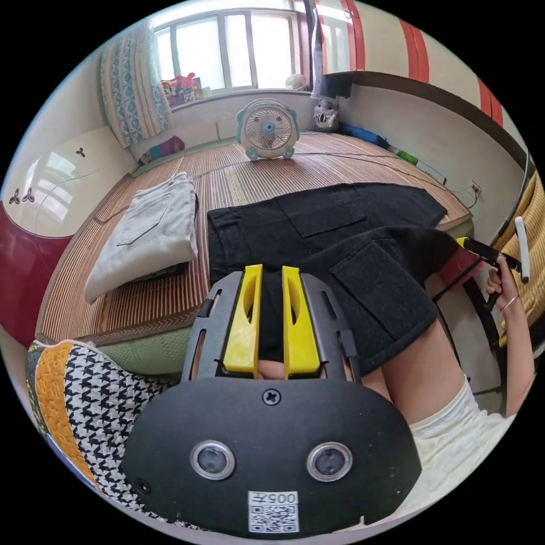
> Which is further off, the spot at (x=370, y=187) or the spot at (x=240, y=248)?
The spot at (x=370, y=187).
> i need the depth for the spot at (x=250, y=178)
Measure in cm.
60.8 cm.
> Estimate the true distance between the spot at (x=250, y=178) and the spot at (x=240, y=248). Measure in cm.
43.0 cm.
